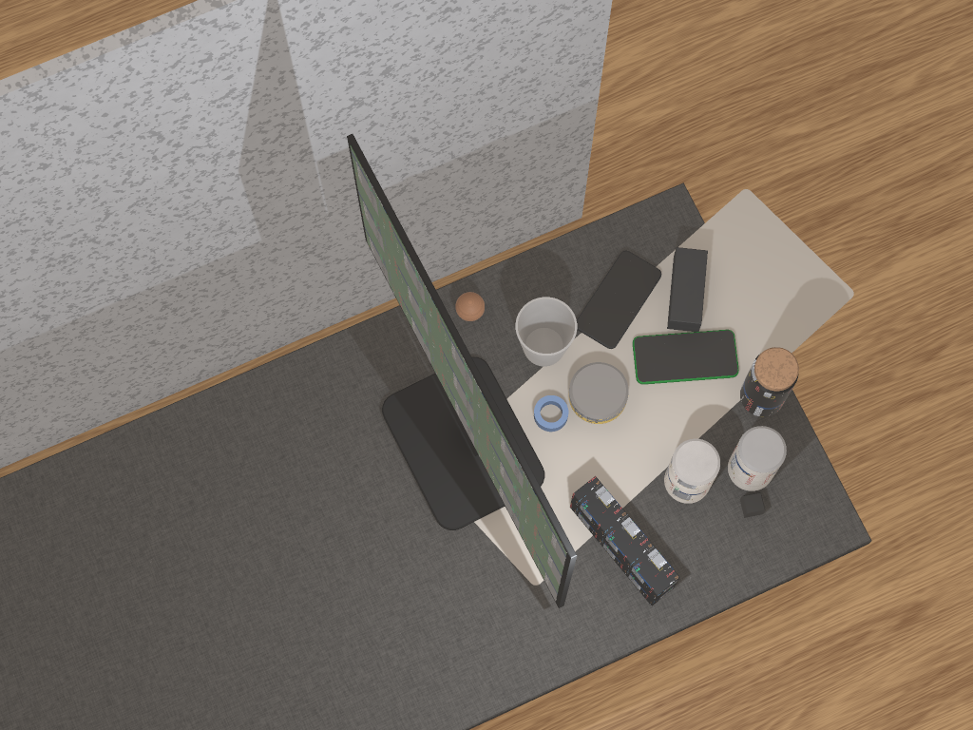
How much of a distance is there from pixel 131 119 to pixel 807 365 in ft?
5.158

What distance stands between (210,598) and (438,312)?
64.8 centimetres

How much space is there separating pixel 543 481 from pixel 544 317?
0.776ft

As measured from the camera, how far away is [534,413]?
2.597 metres

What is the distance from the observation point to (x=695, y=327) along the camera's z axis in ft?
8.634

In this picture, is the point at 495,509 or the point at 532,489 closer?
the point at 532,489

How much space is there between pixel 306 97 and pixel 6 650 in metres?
0.880

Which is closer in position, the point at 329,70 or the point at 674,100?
the point at 329,70

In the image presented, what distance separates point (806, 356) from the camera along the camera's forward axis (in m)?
3.493

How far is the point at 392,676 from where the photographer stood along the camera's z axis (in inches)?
98.83

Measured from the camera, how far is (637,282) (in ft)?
8.744

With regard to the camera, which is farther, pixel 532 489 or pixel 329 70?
pixel 329 70

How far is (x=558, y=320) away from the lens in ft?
8.578

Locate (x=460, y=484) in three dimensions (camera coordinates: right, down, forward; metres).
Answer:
(-0.037, 0.170, 2.577)

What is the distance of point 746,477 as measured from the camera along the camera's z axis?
8.265 ft

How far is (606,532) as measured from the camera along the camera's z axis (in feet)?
8.122

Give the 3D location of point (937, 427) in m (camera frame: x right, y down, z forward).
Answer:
(0.859, 0.119, 3.453)
